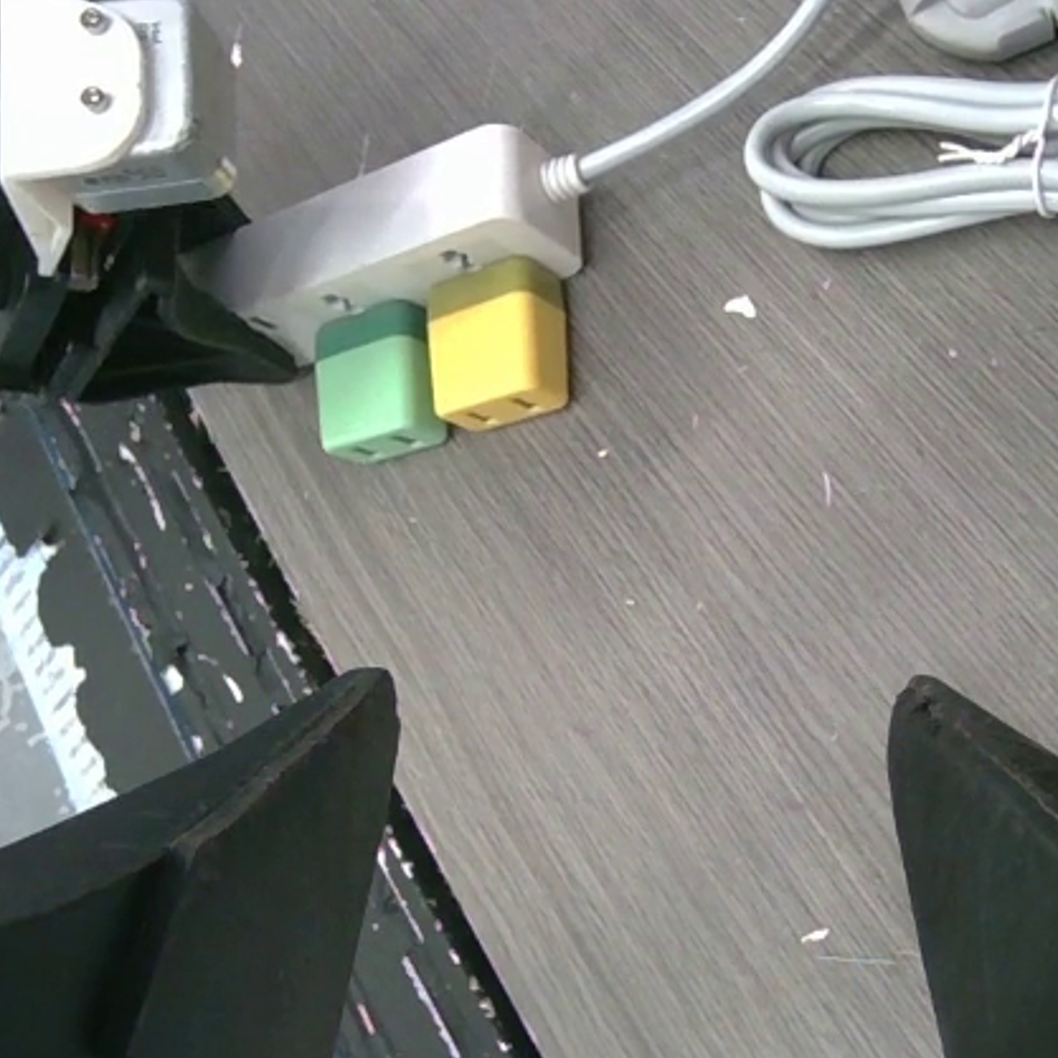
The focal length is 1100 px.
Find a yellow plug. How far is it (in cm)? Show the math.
Pixel: (501, 303)
Edges: (492, 264), (503, 426)
Size in pixels = sqrt((503 - 492)**2 + (426 - 264)**2) = 162 px
Real size ~ 5.1 cm
Distance from the camera = focal length * real size / size in pixels = 1100 * 5.1 / 162 = 34.6 cm
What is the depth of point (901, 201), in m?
0.29
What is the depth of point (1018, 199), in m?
0.27
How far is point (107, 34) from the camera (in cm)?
24.5
